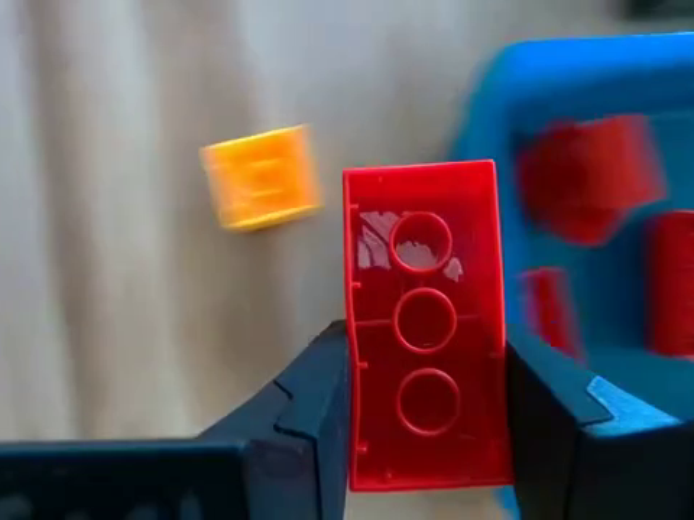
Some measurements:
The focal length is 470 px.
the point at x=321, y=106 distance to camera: 20.4 centimeters
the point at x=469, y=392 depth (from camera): 9.1 centimeters
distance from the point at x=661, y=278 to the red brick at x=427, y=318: 17.7 centimeters
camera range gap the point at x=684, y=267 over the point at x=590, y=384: 13.2 centimeters
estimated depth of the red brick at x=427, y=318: 9.5 centimeters
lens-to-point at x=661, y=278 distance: 21.3 centimeters
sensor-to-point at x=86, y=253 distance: 19.0 centimeters
